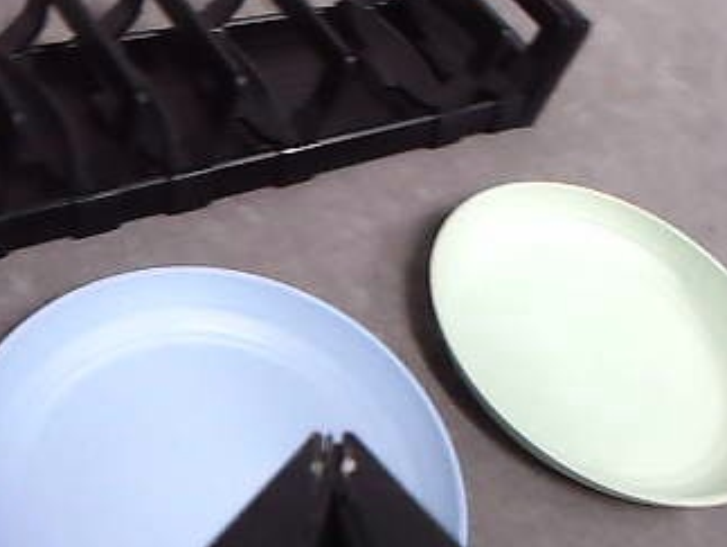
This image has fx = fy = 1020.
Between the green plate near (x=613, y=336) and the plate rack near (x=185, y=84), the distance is 26.0cm.
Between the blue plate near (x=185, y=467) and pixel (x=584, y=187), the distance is 32.4cm.
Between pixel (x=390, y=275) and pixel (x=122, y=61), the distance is 17.1cm.
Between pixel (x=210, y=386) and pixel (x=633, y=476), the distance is 20.5cm.
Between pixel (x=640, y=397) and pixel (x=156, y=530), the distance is 25.8cm.
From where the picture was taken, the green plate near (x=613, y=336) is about 54.5cm away.
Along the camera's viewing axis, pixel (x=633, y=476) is 48.8cm out.
